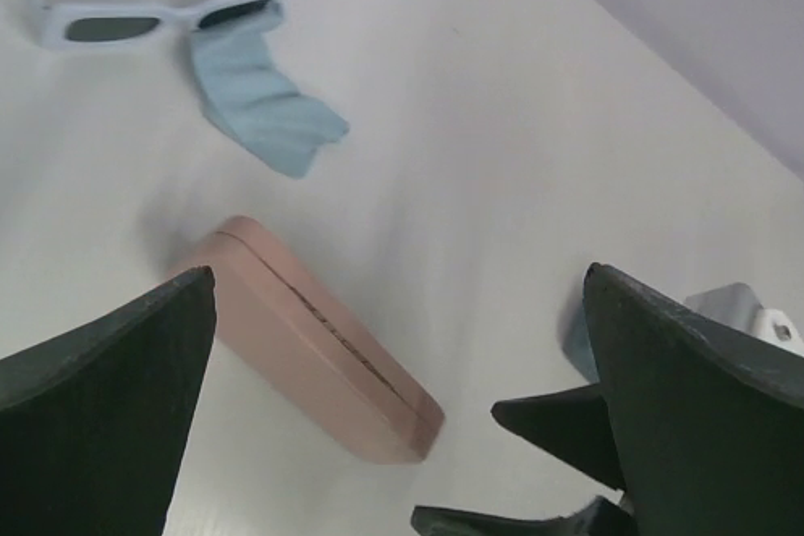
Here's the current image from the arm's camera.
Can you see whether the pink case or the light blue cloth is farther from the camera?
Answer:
the light blue cloth
